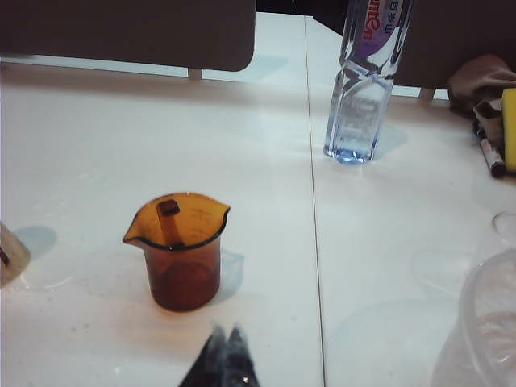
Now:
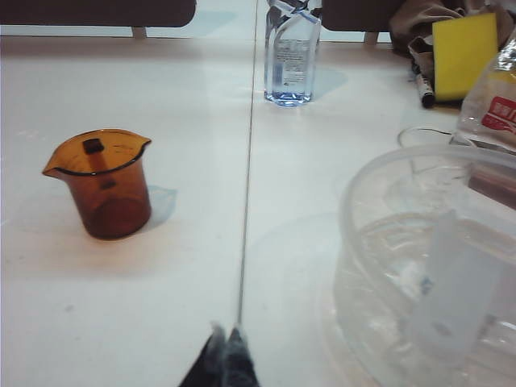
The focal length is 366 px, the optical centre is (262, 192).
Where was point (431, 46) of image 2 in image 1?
[499, 112]
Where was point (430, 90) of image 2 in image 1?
[499, 159]
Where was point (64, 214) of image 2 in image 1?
[128, 276]
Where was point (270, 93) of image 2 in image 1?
[331, 149]
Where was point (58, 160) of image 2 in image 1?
[137, 225]
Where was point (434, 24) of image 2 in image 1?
[504, 91]
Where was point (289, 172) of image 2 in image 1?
[360, 243]
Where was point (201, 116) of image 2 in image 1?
[261, 169]
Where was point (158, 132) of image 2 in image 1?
[219, 185]
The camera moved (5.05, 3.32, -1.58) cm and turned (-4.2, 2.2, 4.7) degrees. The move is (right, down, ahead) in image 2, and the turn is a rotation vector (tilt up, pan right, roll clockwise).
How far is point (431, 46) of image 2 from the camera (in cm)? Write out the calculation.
Match in image 1: (499, 112)
Lens distortion: small
With the camera's turn undone = (499, 112) rotated by (4.2, -2.2, -4.7) degrees = (476, 67)
Parallax in x = 476 - 431 = 45 px
Pixels from centre = 476 - 262 = 214 px
Depth = (focal length × move right - pixels from centre × move ahead) / parallax = (366 × 5.05 - 214 × (-1.58)) / 45 = (1848.3 - (-338.12)) / 45 = 2186.42 / 45 = 48.6 cm
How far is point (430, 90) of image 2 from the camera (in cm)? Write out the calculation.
Match in image 1: (499, 159)
Lens distortion: small
With the camera's turn undone = (499, 159) rotated by (4.2, -2.2, -4.7) degrees = (478, 114)
Parallax in x = 478 - 430 = 48 px
Pixels from centre = 478 - 262 = 216 px
Depth = (focal length × move right - pixels from centre × move ahead) / parallax = (366 × 5.05 - 216 × (-1.58)) / 48 = (1848.3 - (-341.28)) / 48 = 2189.58 / 48 = 45.6 cm
